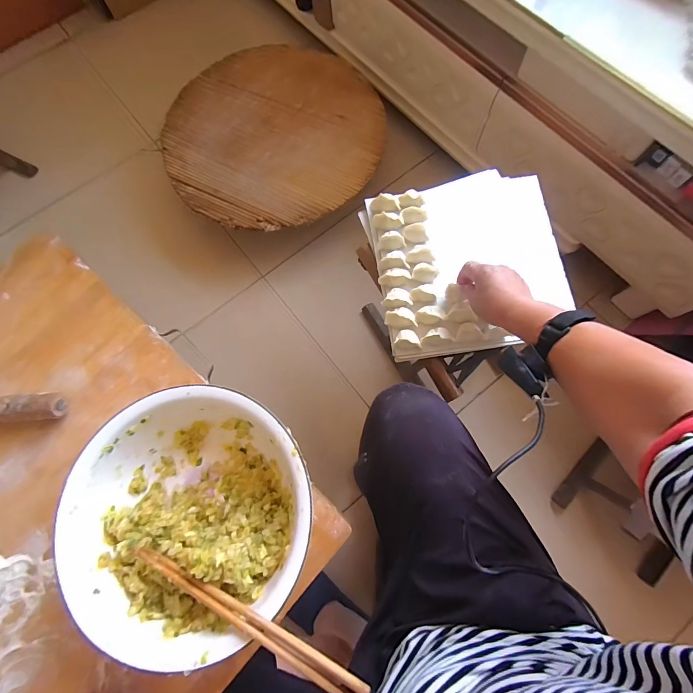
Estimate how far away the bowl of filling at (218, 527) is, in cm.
35.2
